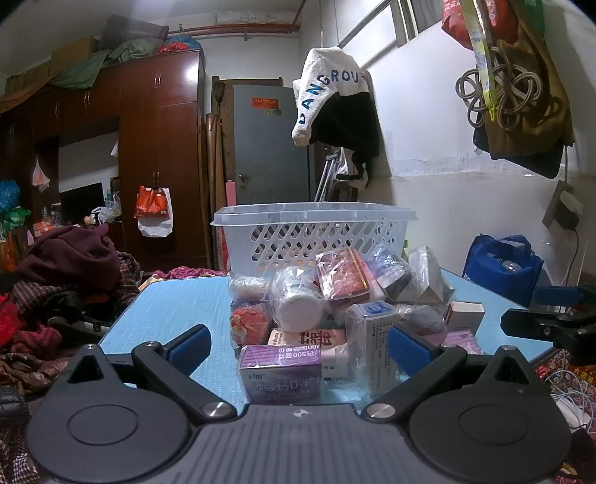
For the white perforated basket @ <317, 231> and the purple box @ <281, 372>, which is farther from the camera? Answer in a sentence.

The white perforated basket is farther.

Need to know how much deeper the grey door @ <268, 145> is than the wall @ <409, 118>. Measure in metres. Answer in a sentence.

My estimate is 1.542m.

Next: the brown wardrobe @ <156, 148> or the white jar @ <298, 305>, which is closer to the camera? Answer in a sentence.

The white jar is the nearer one.

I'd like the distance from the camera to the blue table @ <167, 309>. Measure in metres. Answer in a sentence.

I'd say 0.368m.

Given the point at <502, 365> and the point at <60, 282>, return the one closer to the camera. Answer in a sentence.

The point at <502, 365> is nearer the lens.

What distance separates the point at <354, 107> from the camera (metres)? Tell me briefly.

Maybe 1.322m.

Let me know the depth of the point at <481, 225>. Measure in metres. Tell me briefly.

Around 0.792m.

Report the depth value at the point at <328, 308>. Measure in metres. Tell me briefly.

Estimated at 0.250m.

